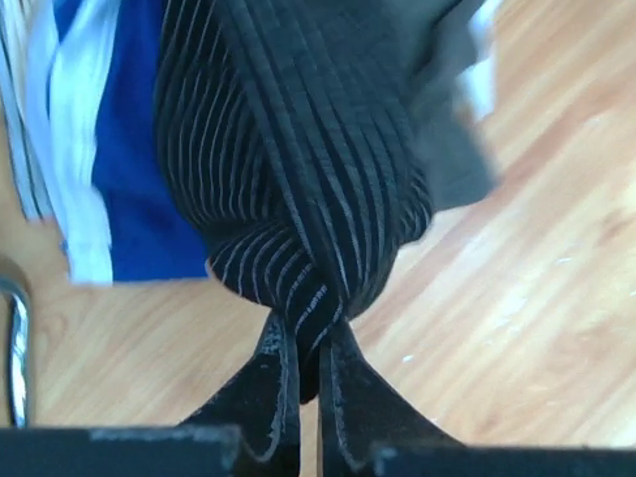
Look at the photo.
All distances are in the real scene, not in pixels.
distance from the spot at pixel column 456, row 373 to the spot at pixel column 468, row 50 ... 17cm
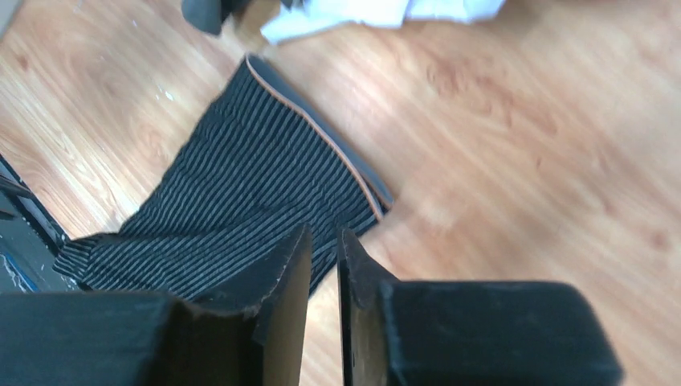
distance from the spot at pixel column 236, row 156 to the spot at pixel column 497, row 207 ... 18cm
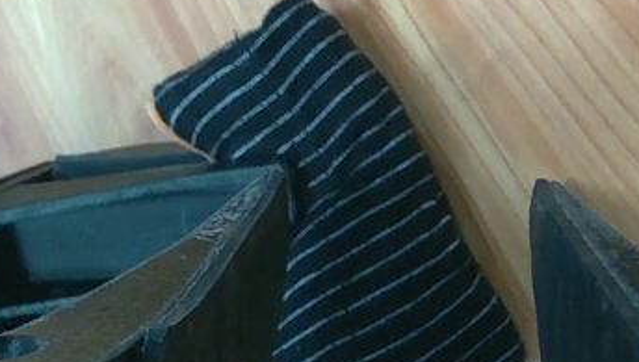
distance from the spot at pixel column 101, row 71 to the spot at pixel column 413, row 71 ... 14cm
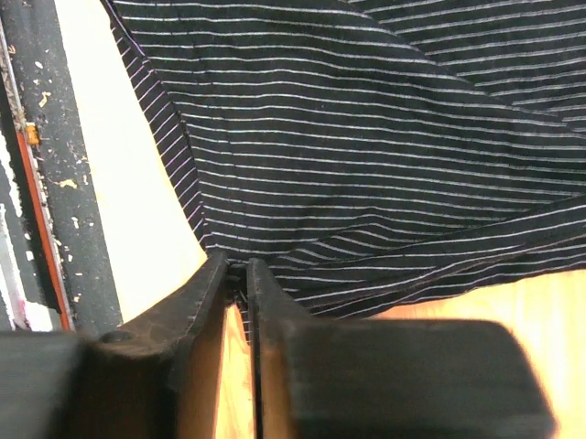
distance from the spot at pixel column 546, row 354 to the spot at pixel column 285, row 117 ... 17cm
